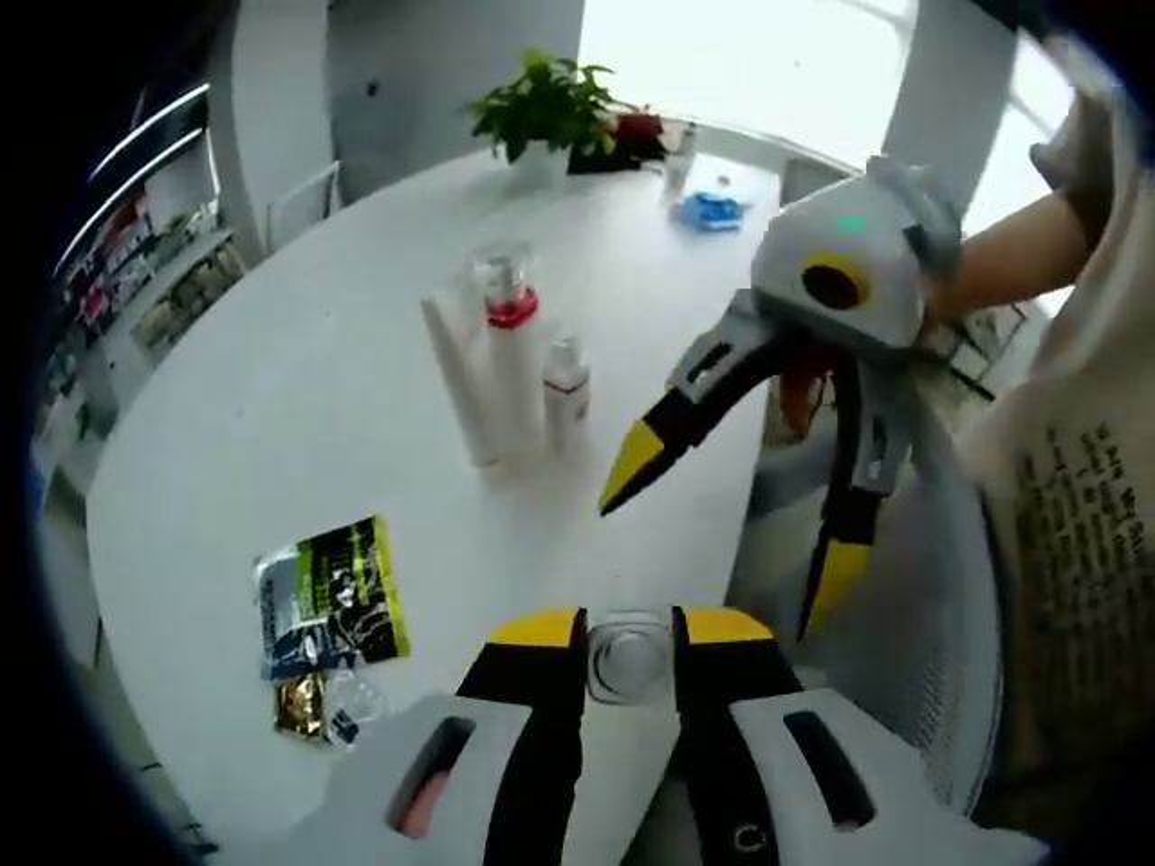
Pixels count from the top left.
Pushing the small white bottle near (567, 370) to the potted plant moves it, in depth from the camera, farther
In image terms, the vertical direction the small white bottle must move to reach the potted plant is up.
